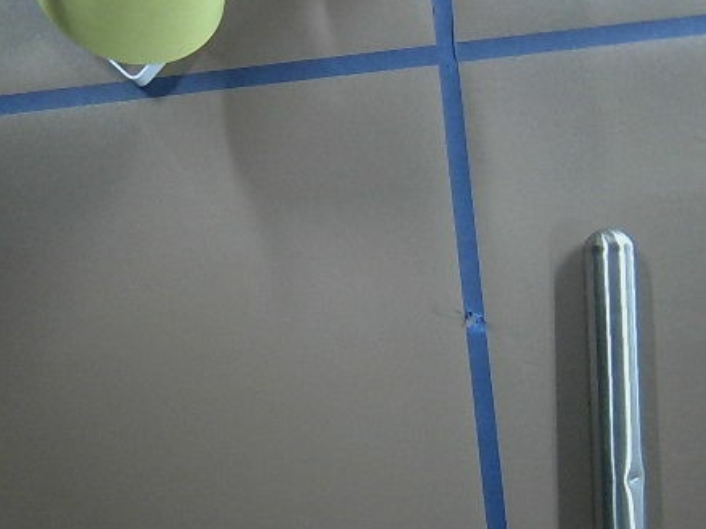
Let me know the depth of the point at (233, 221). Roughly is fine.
375 mm
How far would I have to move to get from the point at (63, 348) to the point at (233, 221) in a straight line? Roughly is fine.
108 mm
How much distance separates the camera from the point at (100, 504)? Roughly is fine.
369 mm
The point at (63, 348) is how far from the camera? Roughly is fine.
371 mm
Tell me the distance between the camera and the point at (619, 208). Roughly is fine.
381 mm
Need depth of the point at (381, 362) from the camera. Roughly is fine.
376 mm
